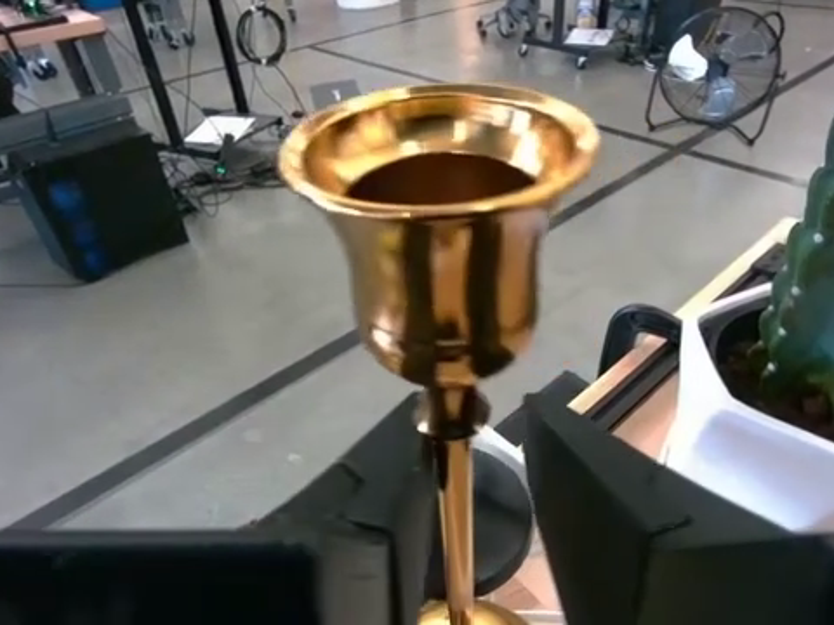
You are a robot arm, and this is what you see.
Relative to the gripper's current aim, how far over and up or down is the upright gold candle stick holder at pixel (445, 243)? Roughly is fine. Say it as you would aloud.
one centimetre to the left, four centimetres up
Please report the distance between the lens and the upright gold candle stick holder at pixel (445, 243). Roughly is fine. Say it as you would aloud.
seven centimetres
